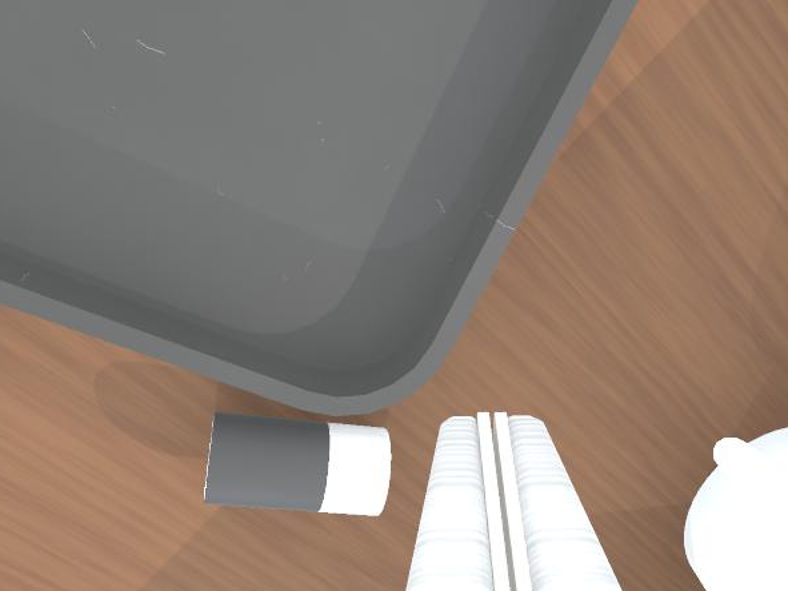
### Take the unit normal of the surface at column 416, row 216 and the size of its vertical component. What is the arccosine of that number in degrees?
~0 degrees

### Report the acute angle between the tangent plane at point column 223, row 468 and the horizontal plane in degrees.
~19 degrees

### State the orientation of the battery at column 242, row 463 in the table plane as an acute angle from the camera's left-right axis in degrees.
~11 degrees

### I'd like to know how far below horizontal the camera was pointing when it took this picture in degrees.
~69 degrees

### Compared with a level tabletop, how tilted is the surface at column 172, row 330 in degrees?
~90 degrees

